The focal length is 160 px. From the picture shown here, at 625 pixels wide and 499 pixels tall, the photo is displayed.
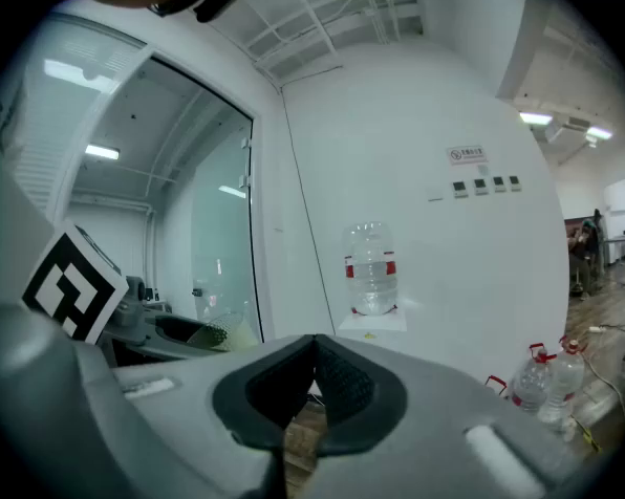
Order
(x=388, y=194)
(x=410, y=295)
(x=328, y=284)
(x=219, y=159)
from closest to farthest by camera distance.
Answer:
(x=410, y=295) < (x=388, y=194) < (x=328, y=284) < (x=219, y=159)

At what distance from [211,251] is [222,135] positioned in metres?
1.180

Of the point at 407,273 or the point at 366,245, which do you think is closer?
the point at 366,245

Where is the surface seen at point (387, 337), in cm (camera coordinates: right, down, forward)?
(31.7, 37.0, 57.5)

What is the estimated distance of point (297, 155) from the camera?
1.181m

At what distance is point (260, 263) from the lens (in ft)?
3.127

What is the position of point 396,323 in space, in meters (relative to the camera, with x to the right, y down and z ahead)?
(0.379, 0.331, 0.615)

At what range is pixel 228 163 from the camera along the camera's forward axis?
3.756ft

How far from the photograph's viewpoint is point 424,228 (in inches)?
30.50

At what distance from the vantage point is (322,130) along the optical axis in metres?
1.094

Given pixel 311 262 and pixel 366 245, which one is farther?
pixel 311 262

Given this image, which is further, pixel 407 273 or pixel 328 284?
pixel 328 284

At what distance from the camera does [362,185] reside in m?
0.942

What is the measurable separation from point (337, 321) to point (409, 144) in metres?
1.247

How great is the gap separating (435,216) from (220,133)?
2.060 meters

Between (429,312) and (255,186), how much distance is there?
134.3 cm

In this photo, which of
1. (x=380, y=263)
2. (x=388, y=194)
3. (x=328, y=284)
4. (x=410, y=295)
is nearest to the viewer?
(x=380, y=263)

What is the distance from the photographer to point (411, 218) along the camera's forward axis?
808 mm

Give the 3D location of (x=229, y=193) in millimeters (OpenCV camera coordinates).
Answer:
(-633, -429, 1091)

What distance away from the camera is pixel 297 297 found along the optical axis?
1.108 meters

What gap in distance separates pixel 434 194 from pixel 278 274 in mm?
1107

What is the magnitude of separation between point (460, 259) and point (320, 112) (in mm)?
1503

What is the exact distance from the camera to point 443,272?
715mm
